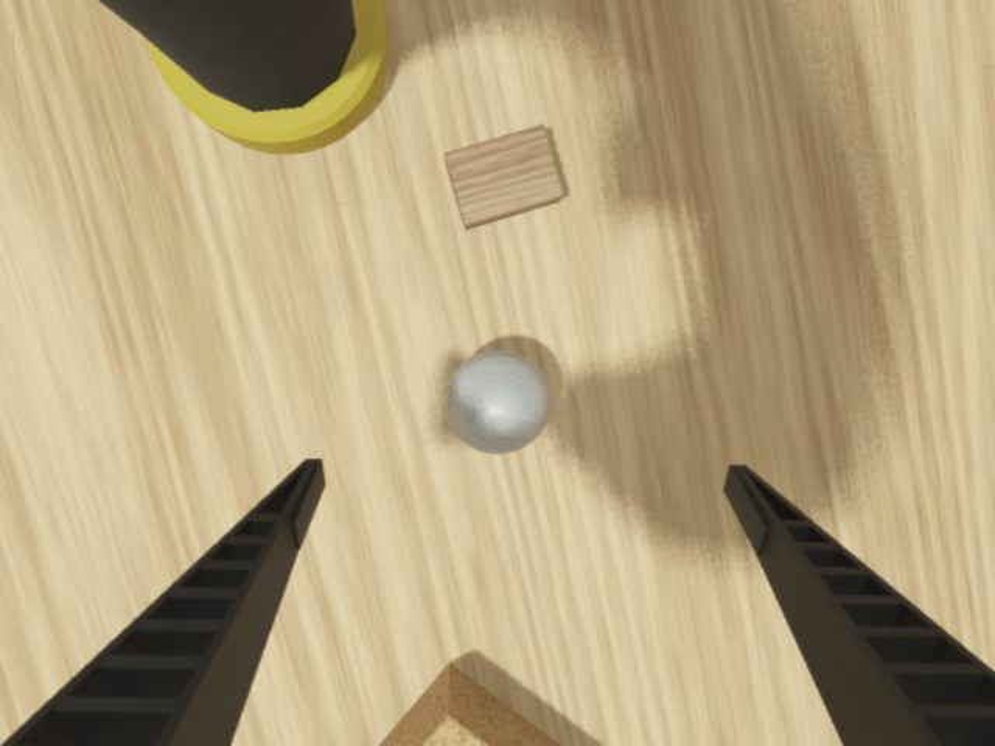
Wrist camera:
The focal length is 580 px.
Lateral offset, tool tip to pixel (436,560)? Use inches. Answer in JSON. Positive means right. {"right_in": -1.4}
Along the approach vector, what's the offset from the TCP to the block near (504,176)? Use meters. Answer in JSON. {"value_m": 0.120}
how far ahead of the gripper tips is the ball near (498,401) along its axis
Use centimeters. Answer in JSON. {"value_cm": 6.0}
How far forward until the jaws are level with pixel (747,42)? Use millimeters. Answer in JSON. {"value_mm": 165}
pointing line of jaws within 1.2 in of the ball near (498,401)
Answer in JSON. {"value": true}
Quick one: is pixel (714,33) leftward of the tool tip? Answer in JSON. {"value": false}
